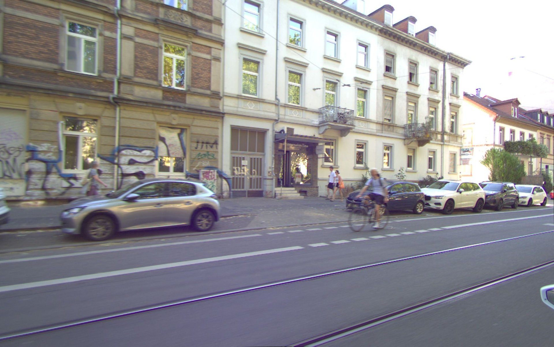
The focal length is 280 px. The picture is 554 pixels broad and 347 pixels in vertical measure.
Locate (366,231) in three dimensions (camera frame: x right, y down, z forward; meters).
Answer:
(2.57, 1.58, 8.41)

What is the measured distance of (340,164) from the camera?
19490 millimetres

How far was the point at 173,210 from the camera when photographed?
25.3 ft

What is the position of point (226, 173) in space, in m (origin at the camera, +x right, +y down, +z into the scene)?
(-2.79, -0.13, 14.99)

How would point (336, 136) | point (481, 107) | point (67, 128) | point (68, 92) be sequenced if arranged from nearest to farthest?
1. point (68, 92)
2. point (67, 128)
3. point (336, 136)
4. point (481, 107)

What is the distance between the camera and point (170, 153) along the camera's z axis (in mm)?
13785

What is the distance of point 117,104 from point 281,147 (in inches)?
341

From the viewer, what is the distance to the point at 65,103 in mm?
11526

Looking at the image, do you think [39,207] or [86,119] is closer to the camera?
[39,207]

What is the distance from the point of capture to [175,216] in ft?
25.6

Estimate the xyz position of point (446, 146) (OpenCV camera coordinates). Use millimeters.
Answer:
(15272, -2559, 25977)

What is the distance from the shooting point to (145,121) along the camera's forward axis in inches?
507

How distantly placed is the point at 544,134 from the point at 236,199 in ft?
151

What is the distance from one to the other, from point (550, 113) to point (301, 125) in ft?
155

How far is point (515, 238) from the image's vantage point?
24.5 ft

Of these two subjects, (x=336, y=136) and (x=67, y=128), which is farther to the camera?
(x=336, y=136)

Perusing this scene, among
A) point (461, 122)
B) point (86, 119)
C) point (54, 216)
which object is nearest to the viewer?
point (54, 216)

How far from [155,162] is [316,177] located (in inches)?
380

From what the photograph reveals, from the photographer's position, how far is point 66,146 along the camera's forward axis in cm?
1461

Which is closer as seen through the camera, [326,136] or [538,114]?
[326,136]

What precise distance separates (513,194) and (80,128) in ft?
86.5

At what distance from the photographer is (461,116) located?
3304cm

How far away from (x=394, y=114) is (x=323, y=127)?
7.97 metres
